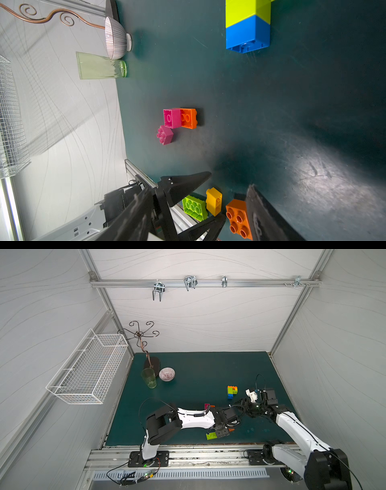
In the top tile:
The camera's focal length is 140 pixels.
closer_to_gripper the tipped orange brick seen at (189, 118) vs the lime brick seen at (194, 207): The tipped orange brick.
